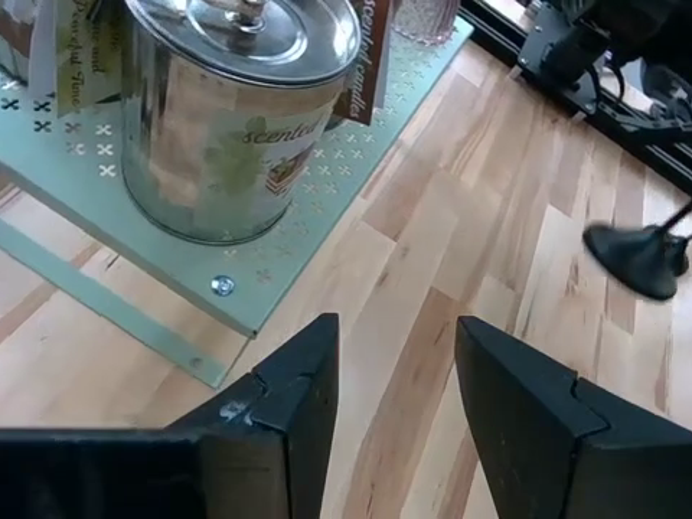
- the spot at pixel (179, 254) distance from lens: 20 centimetres
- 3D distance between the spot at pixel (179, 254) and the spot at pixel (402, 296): 23 centimetres
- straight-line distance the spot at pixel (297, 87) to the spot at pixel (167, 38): 4 centimetres
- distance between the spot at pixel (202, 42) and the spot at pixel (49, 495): 13 centimetres
